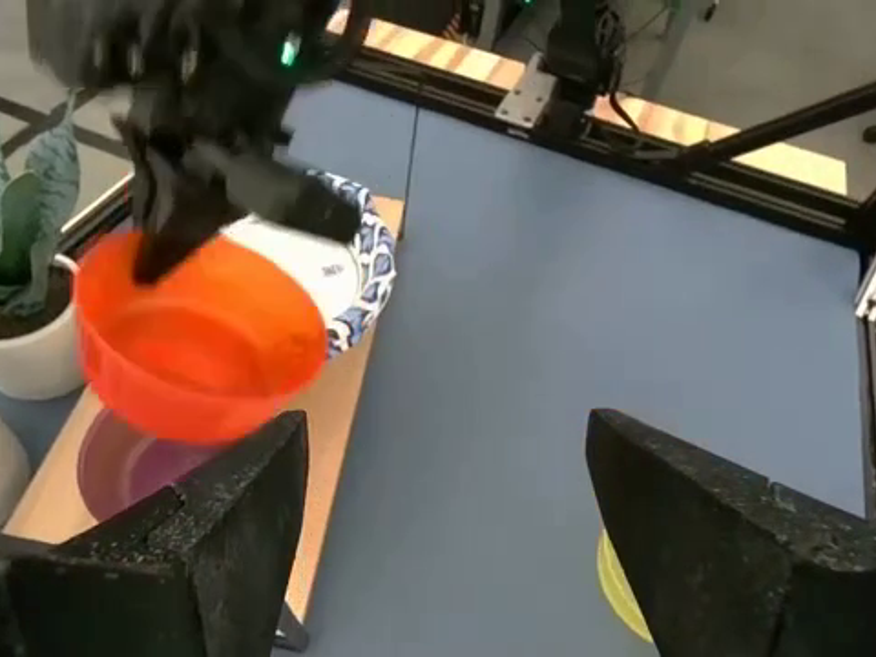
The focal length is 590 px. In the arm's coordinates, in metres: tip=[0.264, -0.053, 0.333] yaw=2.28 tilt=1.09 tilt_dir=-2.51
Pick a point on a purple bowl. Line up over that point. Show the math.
Purple bowl: pixel (121, 468)
Spot straight below the gripper: below the picture
Gap right in the picture ≈ -0.147 m
Gap up in the picture ≈ 0.126 m
Picture right, in the arm's axes = (cos(yaw), sin(yaw)) = (cos(2.28), sin(2.28)) = (-0.651, 0.759)
Picture up, in the arm's axes = (-sin(yaw), cos(yaw)) = (-0.759, -0.651)
Move = gap right × picture right + gap up × picture up = -0.147 × (-0.651, 0.759) + 0.126 × (-0.759, -0.651) = (0.000, -0.194) m
Target = tip + move = (0.264, -0.053) + (0.000, -0.194) = (0.264, -0.247) m
Length of the move = √(0.000² + (-0.194)²) = 0.194 m
Lined up before the move (within 0.02 m)? 0.194 ≥ 0.02, so no
